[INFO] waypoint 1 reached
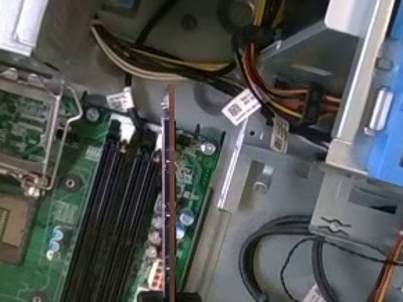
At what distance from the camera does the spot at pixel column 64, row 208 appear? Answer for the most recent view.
32.4 cm
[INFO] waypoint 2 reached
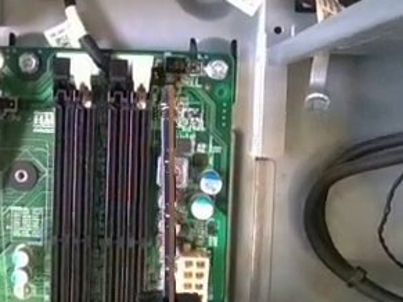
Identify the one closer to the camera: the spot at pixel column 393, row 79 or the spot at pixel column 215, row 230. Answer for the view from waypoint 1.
The spot at pixel column 393, row 79
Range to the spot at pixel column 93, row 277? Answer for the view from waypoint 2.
20.7 cm
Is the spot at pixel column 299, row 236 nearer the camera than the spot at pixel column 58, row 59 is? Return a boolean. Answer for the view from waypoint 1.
False
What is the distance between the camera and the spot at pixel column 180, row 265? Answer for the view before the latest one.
33.5 cm
